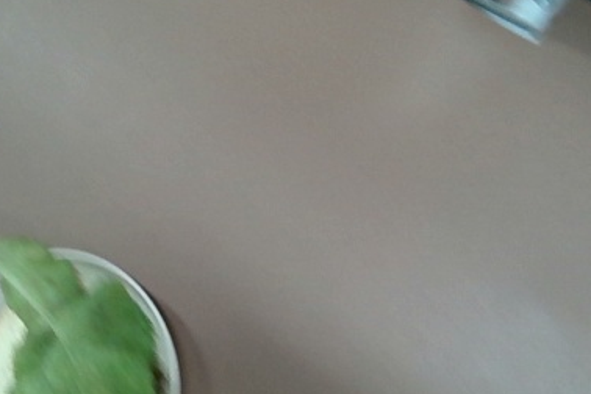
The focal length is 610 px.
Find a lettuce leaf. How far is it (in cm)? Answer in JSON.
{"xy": [85, 388], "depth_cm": 39.4}
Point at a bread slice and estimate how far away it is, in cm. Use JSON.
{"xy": [5, 333], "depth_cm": 45.5}
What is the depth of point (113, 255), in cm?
46.6
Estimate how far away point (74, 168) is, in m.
0.49
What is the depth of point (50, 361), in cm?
39.9
